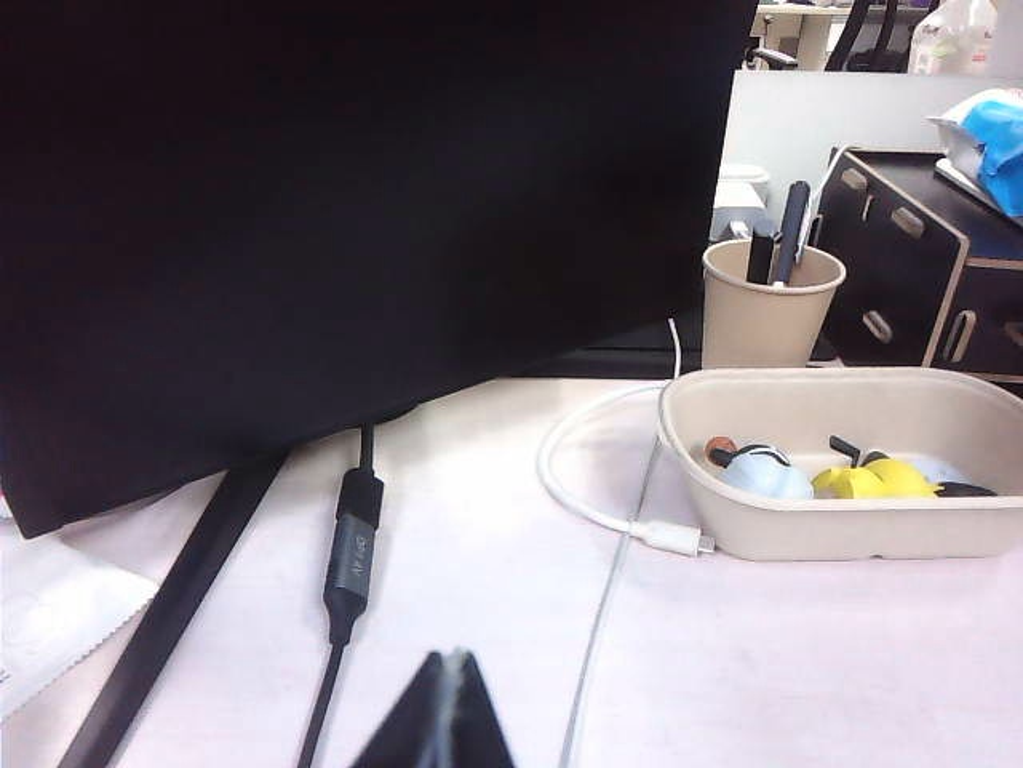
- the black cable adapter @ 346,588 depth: 299 millimetres.
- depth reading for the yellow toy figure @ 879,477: 347 millimetres.
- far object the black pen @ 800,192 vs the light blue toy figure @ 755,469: The black pen.
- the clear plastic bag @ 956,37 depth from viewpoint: 793 millimetres.
